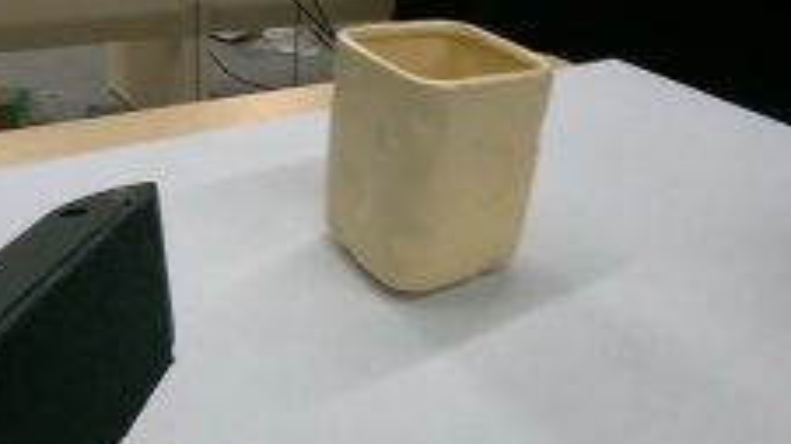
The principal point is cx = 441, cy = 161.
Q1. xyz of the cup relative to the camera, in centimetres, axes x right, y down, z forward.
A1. (0.1, -0.6, 31.6)

